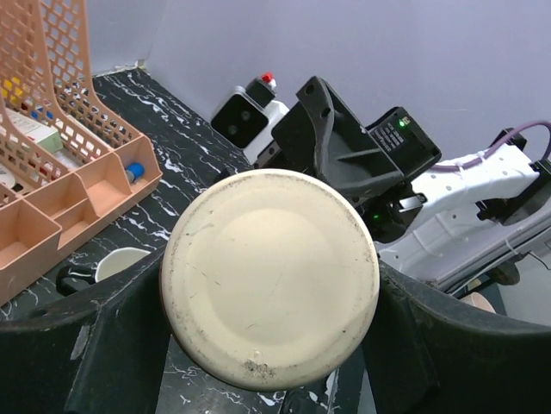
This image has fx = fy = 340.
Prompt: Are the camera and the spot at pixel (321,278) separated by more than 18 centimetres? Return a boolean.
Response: False

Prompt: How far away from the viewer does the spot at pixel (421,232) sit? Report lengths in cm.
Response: 56.4

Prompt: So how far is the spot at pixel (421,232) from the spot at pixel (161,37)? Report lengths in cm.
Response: 82.2

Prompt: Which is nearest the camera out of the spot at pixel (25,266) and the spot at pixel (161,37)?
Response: spot at pixel (25,266)

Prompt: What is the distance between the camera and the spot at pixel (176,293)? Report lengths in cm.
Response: 9.9

